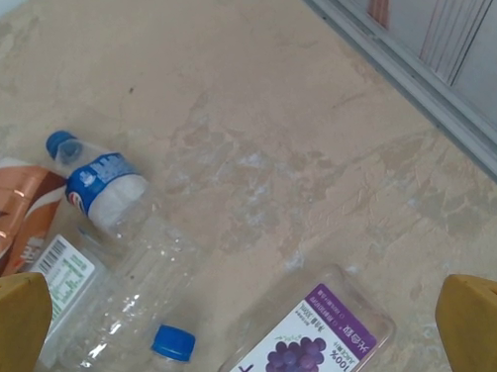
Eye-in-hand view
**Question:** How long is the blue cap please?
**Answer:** 30 mm

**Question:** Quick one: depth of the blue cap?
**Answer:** 285 mm

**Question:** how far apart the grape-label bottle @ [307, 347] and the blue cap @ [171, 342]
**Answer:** 98 mm

